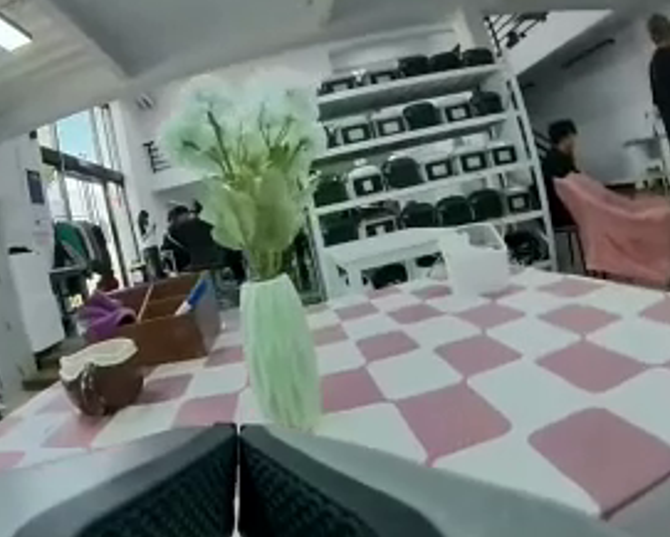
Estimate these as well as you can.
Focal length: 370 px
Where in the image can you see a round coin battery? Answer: I don't see any round coin battery in this image.
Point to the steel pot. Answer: I don't see any steel pot in this image.
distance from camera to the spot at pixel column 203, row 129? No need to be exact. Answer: about 25 centimeters
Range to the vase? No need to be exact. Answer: about 27 centimeters
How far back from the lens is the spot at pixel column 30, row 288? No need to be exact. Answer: about 290 centimeters
